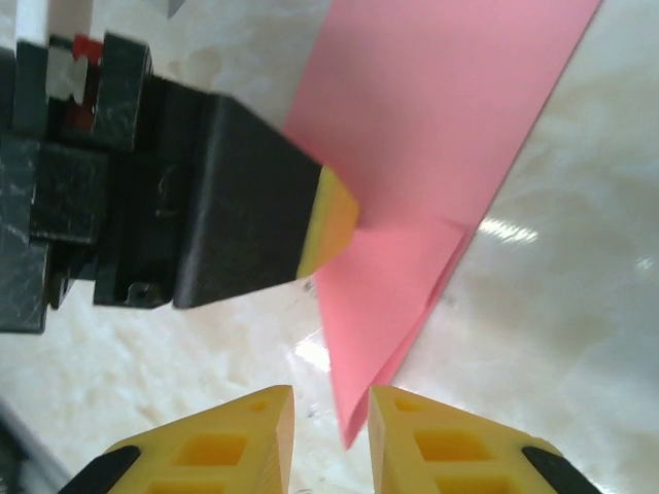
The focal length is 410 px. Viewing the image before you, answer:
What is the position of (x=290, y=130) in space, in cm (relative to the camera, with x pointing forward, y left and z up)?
(17.7, 1.7, 5.3)

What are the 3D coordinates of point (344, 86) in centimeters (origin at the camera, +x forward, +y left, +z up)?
(16.4, -0.6, 6.7)

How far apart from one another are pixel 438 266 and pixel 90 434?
0.835 ft

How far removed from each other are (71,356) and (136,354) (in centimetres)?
7.1

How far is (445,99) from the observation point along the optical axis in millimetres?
144

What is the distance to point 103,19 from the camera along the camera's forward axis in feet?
0.80

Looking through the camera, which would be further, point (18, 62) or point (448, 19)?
point (448, 19)

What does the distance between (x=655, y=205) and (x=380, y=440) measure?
0.347ft

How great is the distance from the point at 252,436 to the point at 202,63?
0.629ft

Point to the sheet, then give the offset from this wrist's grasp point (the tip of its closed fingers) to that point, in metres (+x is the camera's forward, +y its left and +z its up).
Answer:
[443, 113], offset (0.051, -0.040, 0.085)

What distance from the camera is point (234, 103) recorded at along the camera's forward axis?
0.10 meters

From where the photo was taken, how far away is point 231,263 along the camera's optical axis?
0.350 feet

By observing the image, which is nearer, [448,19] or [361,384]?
[448,19]

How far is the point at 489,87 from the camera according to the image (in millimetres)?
137

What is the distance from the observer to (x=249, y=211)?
0.344 feet

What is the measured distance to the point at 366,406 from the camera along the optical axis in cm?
16.2

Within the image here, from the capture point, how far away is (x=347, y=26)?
162 mm

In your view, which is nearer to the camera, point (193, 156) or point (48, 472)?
point (193, 156)
